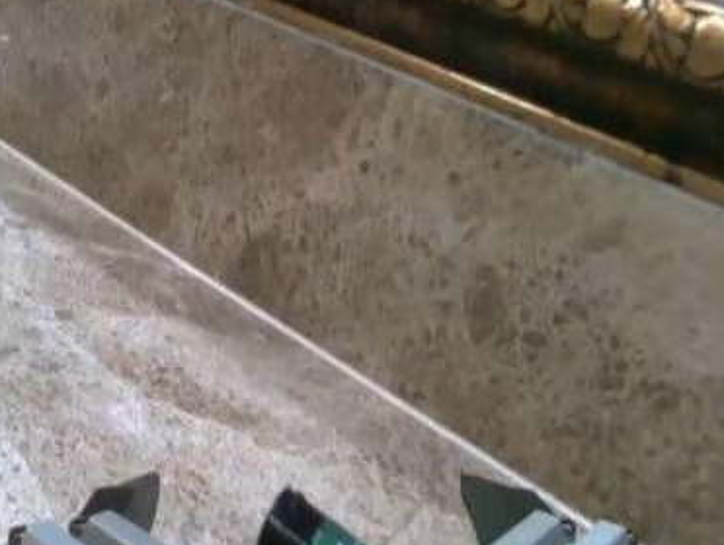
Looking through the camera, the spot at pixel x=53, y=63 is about 41.1 centimetres away.
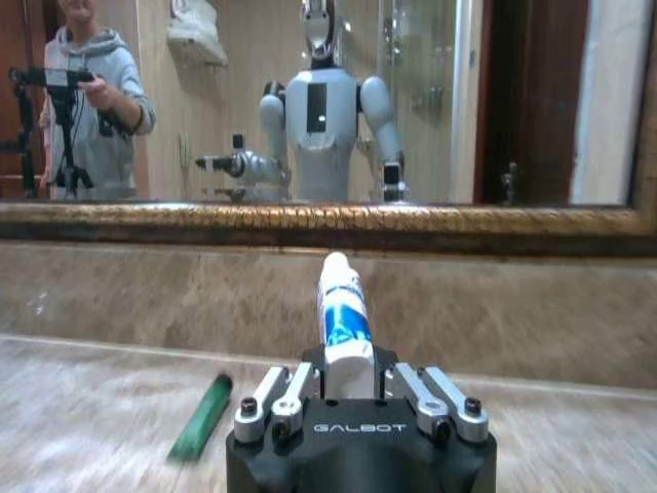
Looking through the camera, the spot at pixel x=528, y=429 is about 37.1 centimetres away.
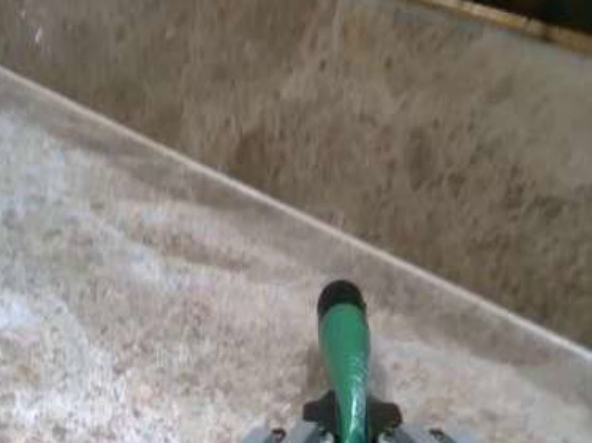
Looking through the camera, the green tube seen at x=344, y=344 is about 22.2 centimetres away.
